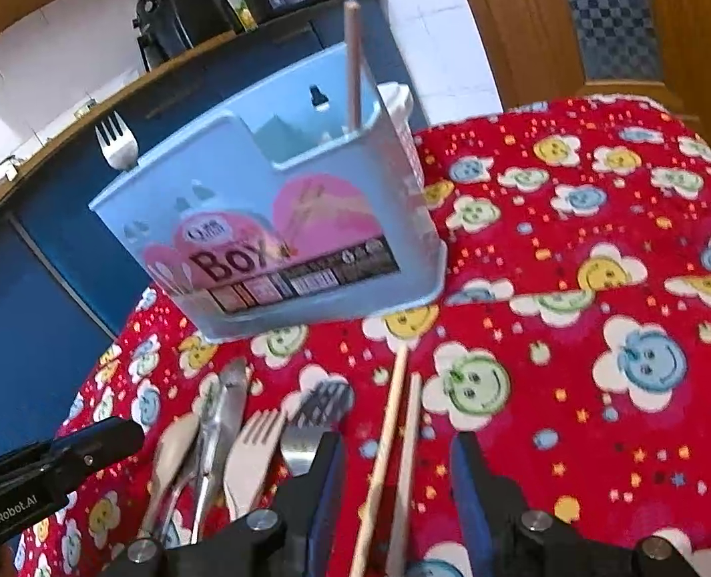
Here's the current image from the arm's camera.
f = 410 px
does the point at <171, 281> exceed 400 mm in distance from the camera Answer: no
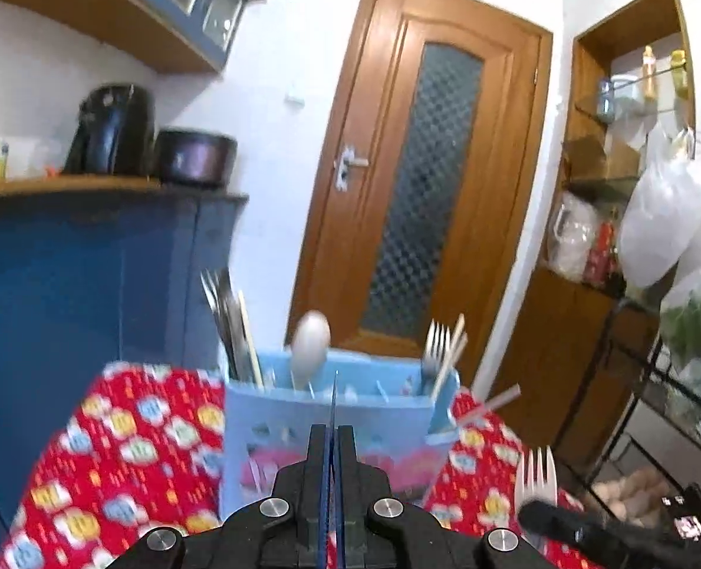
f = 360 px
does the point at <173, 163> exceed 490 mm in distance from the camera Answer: yes
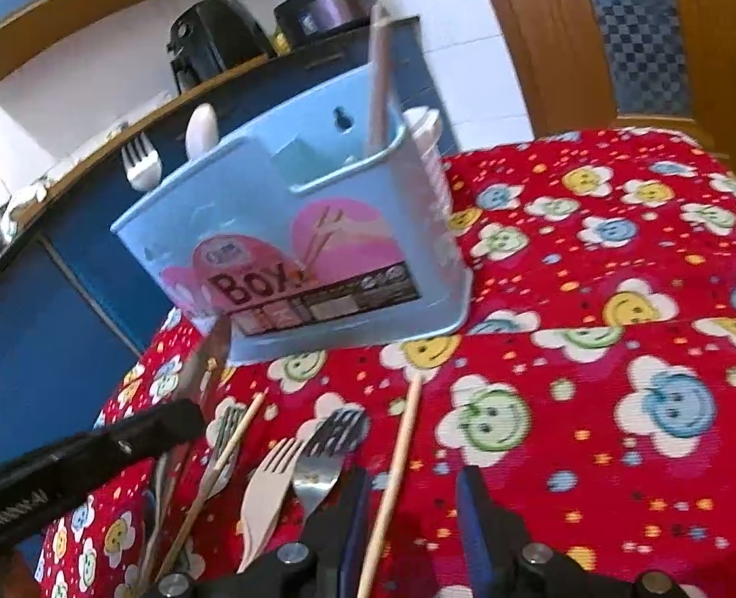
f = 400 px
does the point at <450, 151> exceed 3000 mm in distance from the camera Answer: no
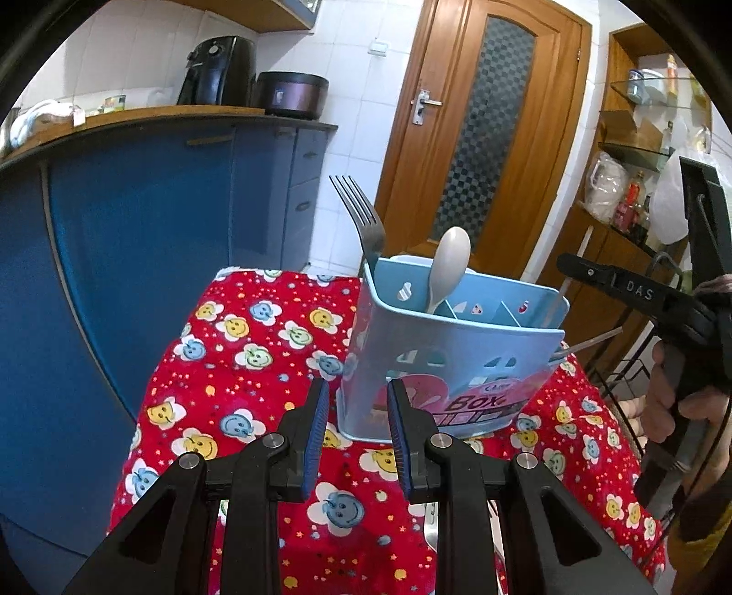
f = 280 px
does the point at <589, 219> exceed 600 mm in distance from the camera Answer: yes
